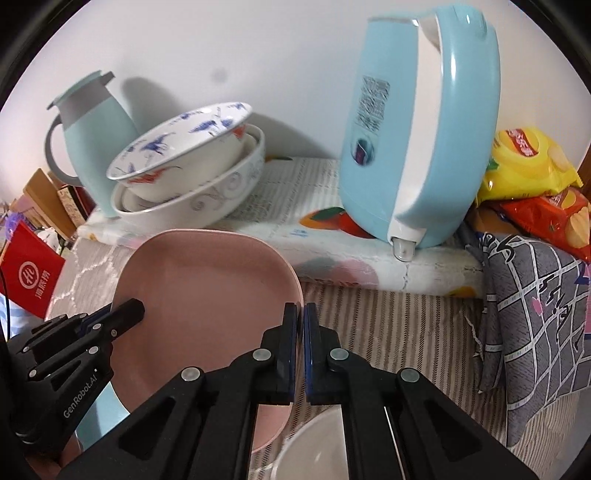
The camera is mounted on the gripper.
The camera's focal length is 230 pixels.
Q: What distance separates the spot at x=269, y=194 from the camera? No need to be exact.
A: 27 cm
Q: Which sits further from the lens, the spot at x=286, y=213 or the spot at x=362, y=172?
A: the spot at x=286, y=213
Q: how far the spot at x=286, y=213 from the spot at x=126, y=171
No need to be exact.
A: 21 cm
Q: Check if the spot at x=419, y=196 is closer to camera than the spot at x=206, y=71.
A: yes
